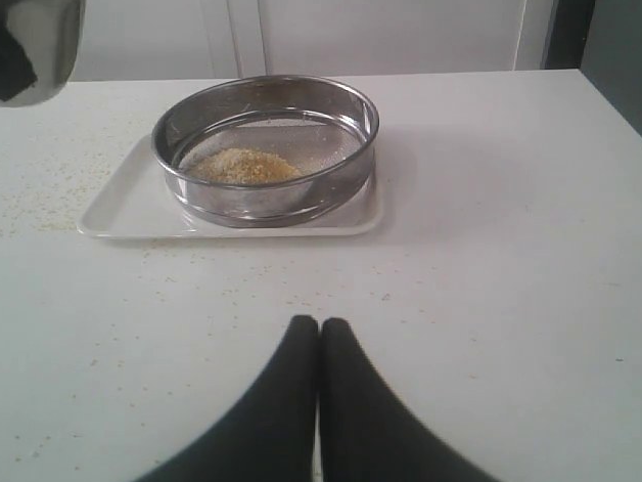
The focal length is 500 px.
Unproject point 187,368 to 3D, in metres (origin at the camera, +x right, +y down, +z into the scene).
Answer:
(-0.082, 0.078, 0.313)

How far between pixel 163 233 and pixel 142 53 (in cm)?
80.3

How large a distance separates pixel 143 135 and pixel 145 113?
0.209 ft

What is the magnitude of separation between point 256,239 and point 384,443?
1.130 ft

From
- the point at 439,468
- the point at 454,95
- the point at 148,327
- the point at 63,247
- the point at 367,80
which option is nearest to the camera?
the point at 439,468

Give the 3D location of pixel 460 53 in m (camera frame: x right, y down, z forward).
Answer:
(0.289, -0.388, 1.037)

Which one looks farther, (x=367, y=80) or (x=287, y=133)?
(x=367, y=80)

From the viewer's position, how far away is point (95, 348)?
330 millimetres

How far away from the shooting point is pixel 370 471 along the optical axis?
0.207 feet

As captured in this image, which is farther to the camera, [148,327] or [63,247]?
[63,247]

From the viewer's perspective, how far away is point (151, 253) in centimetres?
40.3

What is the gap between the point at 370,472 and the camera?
6.3 cm

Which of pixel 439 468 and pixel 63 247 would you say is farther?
pixel 63 247

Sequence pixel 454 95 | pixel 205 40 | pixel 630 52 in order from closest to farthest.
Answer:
pixel 454 95, pixel 630 52, pixel 205 40

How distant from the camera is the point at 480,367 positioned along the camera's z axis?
302 millimetres

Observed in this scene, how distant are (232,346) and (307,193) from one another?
13.3cm

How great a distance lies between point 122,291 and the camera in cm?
37.1

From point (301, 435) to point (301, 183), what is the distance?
319mm

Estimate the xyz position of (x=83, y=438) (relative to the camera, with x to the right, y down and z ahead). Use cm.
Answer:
(-12.9, 10.7, 28.1)

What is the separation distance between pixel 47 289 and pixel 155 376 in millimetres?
131

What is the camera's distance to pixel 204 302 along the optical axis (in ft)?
1.171

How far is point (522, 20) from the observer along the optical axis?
0.982 meters

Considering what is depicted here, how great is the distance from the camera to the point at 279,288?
364 mm
